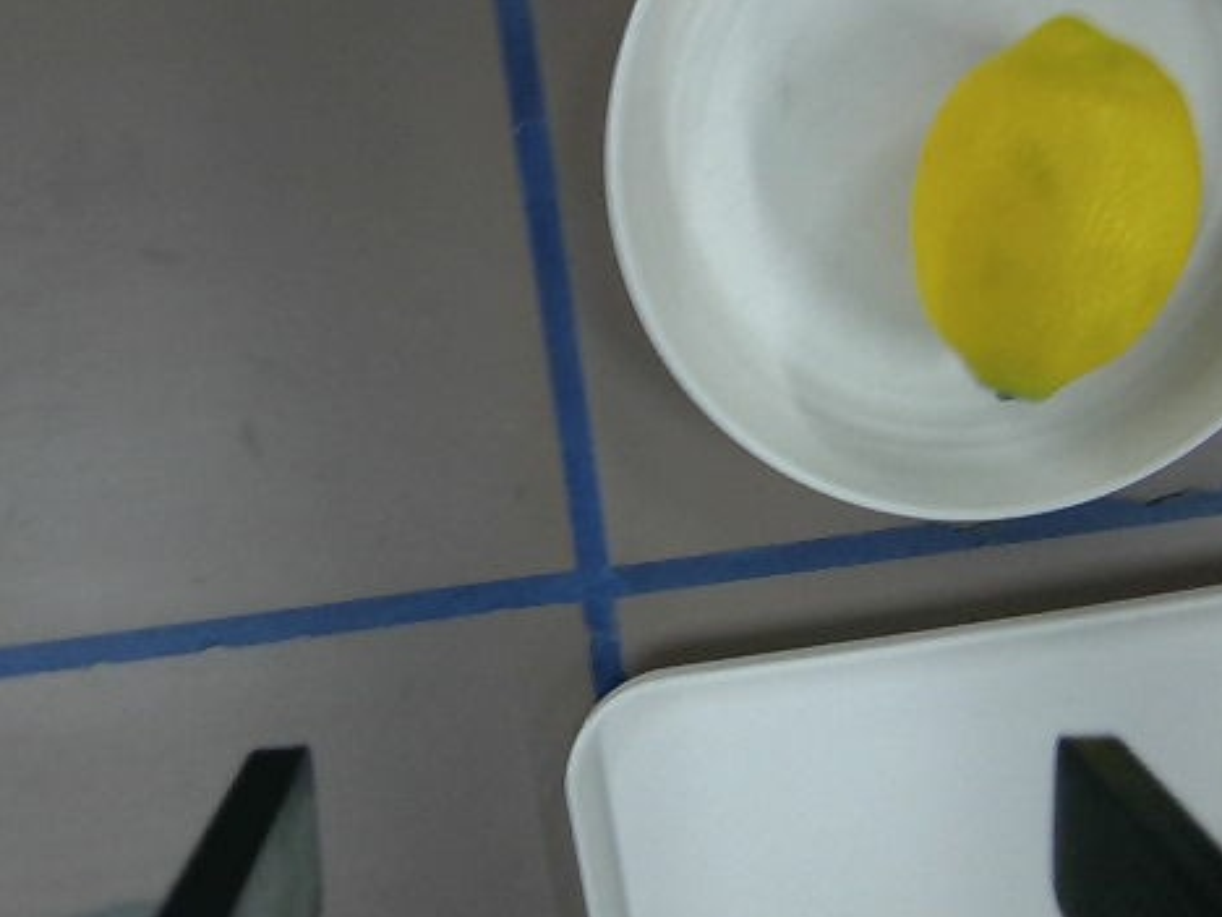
**What's the distance from my viewpoint to the lemon?
a. 0.146 m
b. 0.278 m**
b

**What does the lemon measure across?
a. 0.067 m
b. 0.028 m
c. 0.043 m**
a

